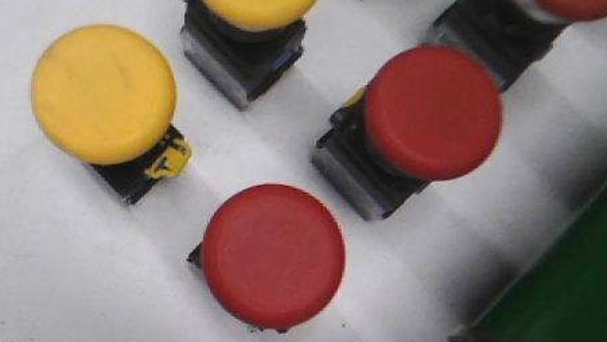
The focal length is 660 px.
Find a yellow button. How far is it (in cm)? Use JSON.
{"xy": [104, 92], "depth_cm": 17.4}
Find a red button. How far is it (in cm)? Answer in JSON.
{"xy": [272, 244], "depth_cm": 17.4}
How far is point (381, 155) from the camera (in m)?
0.20
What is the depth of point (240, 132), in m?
0.25
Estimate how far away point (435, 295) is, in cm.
25.0
